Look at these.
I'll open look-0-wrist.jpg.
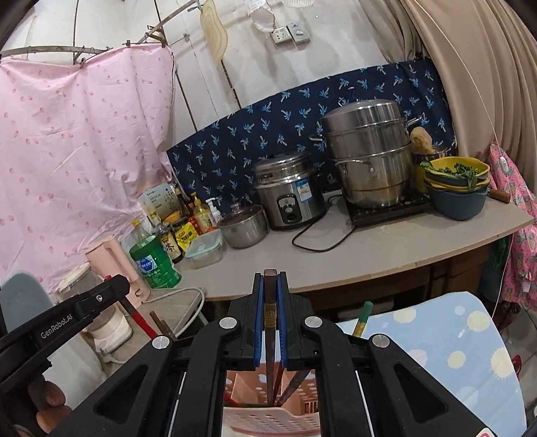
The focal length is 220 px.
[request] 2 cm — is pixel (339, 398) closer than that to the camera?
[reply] No
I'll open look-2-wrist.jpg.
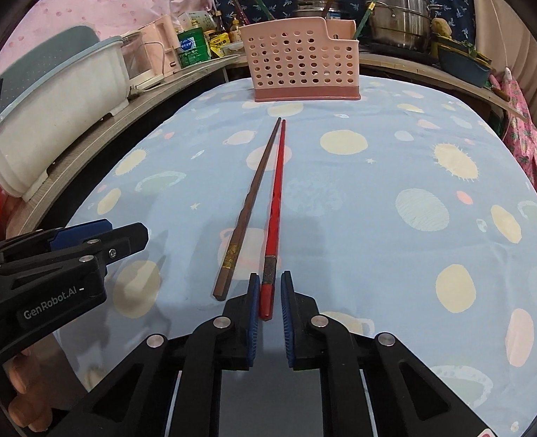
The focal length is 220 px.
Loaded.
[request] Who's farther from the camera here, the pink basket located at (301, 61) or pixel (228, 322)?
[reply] pink basket located at (301, 61)
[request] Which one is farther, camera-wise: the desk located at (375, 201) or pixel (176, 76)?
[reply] pixel (176, 76)
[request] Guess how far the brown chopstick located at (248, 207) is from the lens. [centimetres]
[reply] 17.2
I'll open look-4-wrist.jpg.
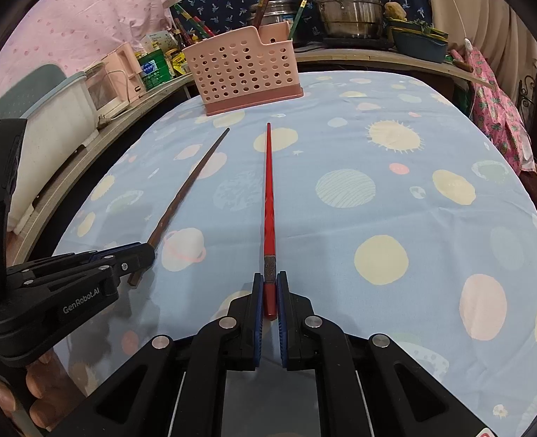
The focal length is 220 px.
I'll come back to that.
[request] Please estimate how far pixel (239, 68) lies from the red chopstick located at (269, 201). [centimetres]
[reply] 27.9
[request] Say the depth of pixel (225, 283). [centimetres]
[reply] 13.7
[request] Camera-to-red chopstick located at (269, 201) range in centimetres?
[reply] 17.0
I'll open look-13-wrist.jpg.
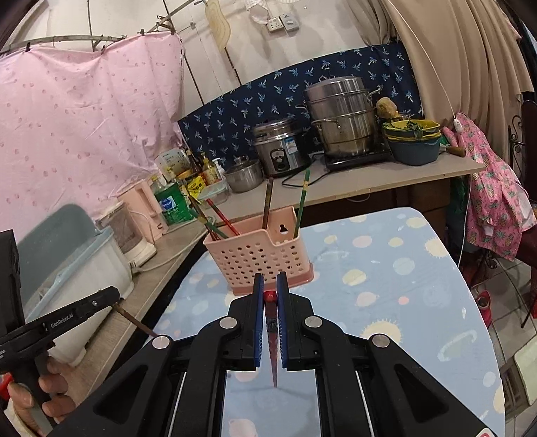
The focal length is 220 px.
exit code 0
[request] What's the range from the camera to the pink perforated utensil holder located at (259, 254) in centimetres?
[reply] 40.3
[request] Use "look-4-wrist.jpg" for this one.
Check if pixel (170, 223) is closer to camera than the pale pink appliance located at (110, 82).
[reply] Yes
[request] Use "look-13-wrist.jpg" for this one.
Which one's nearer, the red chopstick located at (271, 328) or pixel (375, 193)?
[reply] red chopstick located at (271, 328)
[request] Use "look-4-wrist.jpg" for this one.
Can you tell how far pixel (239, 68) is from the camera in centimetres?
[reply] 30.1
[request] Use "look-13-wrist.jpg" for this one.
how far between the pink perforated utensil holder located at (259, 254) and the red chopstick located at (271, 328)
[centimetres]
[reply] 29.2
